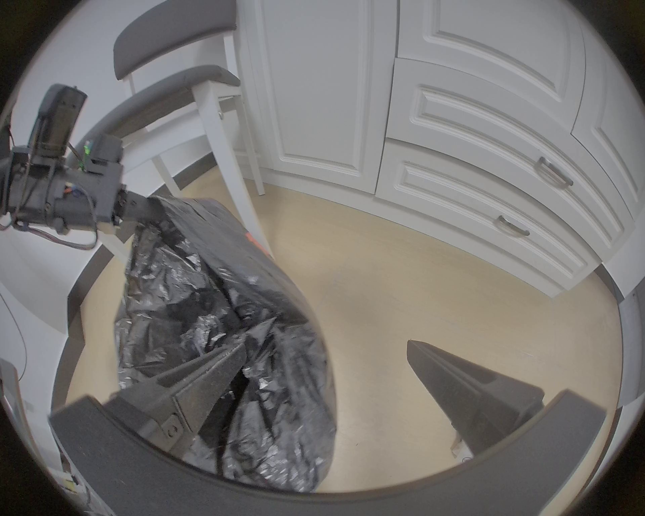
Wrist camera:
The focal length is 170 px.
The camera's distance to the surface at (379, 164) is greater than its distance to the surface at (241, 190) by 15.0 centimetres.
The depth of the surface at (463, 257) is 45.6 centimetres.
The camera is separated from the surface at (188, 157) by 73.8 centimetres.
